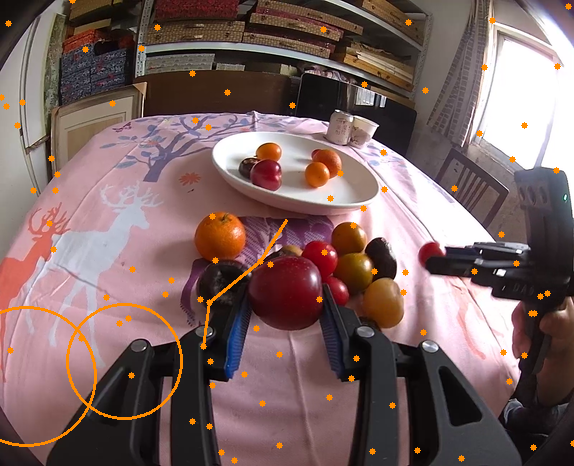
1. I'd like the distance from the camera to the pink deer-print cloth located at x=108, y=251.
The depth is 16.7 centimetres.
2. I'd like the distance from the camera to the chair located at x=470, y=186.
Depth: 71.4 centimetres.
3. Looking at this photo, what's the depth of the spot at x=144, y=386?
I'd say 4.7 centimetres.
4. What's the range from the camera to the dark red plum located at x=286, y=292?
Approximately 9.5 centimetres.
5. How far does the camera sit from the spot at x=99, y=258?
15.8 centimetres from the camera.
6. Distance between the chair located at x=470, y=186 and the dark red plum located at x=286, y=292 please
Around 107.3 centimetres, point to point.
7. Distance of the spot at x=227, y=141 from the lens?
It's 32.7 centimetres away.
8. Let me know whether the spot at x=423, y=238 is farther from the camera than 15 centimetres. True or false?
True
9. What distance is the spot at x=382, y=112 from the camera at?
Depth: 122.6 centimetres.
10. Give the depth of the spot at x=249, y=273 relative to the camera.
Maybe 15.5 centimetres.
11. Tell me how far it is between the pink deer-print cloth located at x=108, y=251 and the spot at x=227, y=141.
That's roughly 24.7 centimetres.
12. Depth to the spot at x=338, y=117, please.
The spot at x=338, y=117 sits about 50.7 centimetres away.
